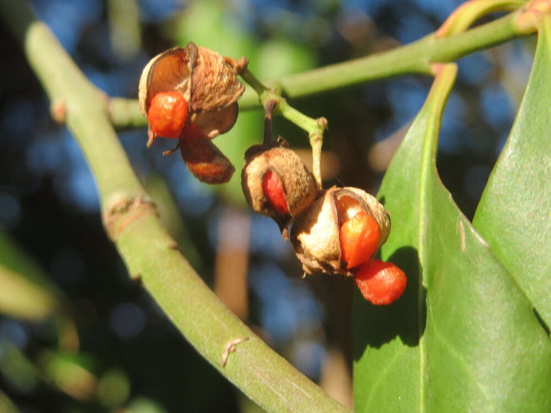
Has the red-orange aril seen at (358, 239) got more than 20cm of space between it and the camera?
no
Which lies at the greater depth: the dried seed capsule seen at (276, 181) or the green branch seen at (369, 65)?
Looking at the dried seed capsule seen at (276, 181) and the green branch seen at (369, 65), the one further back is the green branch.
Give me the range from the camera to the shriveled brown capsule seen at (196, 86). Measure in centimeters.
The shriveled brown capsule seen at (196, 86) is at a depth of 8.8cm.
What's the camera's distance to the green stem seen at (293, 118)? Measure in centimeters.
The range from the camera to the green stem seen at (293, 118) is 9.1cm.
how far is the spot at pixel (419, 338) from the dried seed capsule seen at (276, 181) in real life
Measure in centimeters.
A straight line from the dried seed capsule seen at (276, 181) to the spot at pixel (419, 338) would be 1.9cm long.
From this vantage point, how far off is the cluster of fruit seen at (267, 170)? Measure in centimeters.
The scene depth at the cluster of fruit seen at (267, 170) is 8.5cm.
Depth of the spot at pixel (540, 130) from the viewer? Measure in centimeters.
The spot at pixel (540, 130) sits 9.4cm from the camera.
